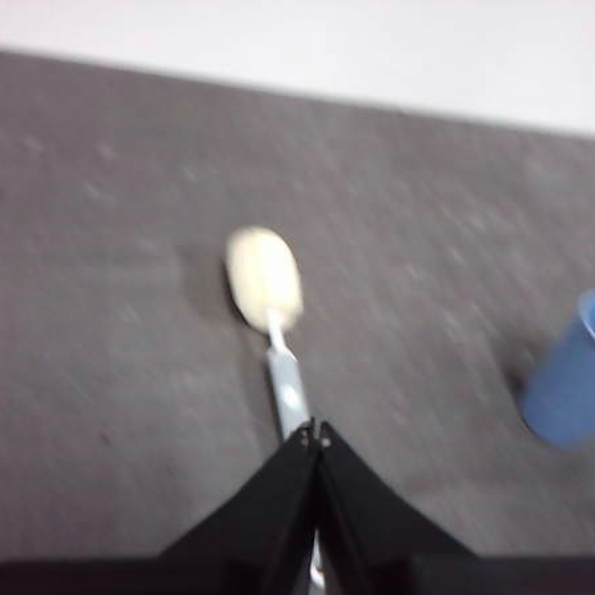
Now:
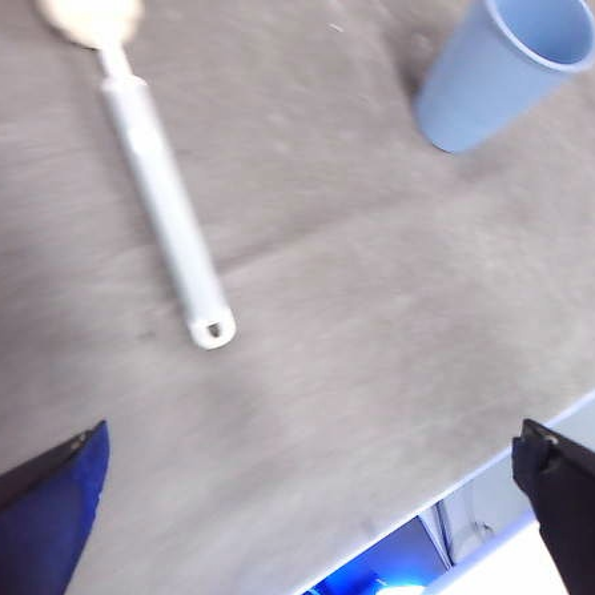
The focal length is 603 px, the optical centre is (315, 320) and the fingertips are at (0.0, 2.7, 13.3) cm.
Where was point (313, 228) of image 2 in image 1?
[422, 490]
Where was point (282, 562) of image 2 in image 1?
out of view
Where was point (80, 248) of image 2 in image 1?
[225, 475]
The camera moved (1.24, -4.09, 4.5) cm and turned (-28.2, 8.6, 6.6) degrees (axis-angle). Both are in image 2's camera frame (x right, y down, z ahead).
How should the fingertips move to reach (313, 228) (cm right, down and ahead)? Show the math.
Same point in image 1: (422, 490)
Lens distortion: small
Corrected for the turn = (422, 490) rotated by (28.2, -8.6, -6.6) degrees = (329, 179)
Parallax in y = 179 - 228 = -49 px
Pixels from centre = 179 - 320 = -141 px
Depth = (focal length · move down - pixels from centre · move ahead) / parallax = (603 · (-4.09) - (-141) · 4.5) / (-49) = (-2466.27 - (-634.5)) / (-49) = -1831.77 / (-49) = 37.4 cm
Right of the camera = (x - centre x) · depth / focal length = (313 - 315) · 37.4 / 603 = -0.1 cm
Down from the camera = (y - centre y) · depth / focal length = (228 - 320) · 37.4 / 603 = -5.7 cm
From the fingertips = (right, down, depth) - fingertips = (-0.1, -5.7, 37.4) - (0.0, 2.7, 13.3) = (-0.1, -8.4, 24.1) cm
If I closed now, would that point be between the fingertips? no
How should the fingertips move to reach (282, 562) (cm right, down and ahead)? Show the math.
Same point in image 1: out of view, so can't triangulate
Depth by eye ≈ 30.6 cm
Right of the camera = (x - centre x) · depth / focal length = (282 - 315) · 30.6 / 603 = -1.7 cm
Down from the camera = (y - centre y) · depth / focal length = (562 - 320) · 30.6 / 603 = 12.3 cm
From the fingertips = (right, down, depth) - fingertips = (-1.7, 12.3, 30.6) - (0.0, 2.7, 13.3) = (-1.7, 9.6, 17.3) cm
If I closed now, would that point be between the fingertips? no
